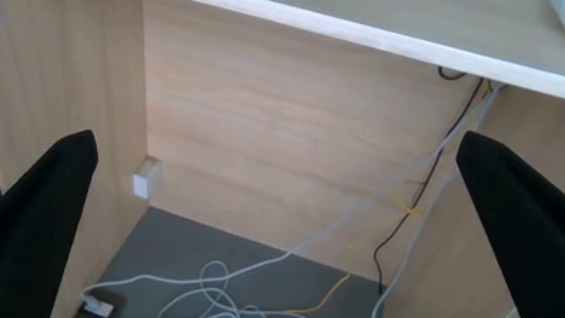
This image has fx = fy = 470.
Pixel x=106, y=278 sits 1188 millimetres from the camera.
distance from pixel x=99, y=52 to pixel x=73, y=53 is roughly 76 millimetres
Seen from the camera, pixel x=73, y=53 lies at a depth of 775 millimetres.
The camera is separated from pixel x=334, y=190 by 1154 millimetres.
